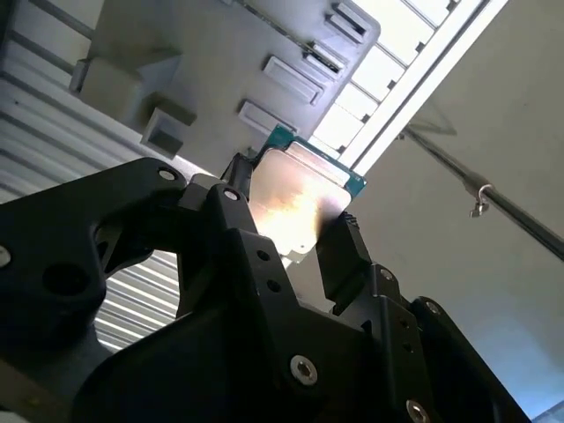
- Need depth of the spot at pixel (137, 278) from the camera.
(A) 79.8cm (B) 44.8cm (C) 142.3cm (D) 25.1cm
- (B) 44.8cm
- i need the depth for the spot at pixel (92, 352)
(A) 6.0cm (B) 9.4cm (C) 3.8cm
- (A) 6.0cm
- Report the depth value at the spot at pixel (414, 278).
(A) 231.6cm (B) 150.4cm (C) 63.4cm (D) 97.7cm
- (B) 150.4cm
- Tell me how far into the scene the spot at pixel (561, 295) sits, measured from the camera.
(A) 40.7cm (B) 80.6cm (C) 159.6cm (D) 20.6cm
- (C) 159.6cm
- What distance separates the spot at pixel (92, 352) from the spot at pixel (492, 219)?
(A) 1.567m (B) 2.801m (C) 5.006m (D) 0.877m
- (A) 1.567m
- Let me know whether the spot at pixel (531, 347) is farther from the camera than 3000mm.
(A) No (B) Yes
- (A) No
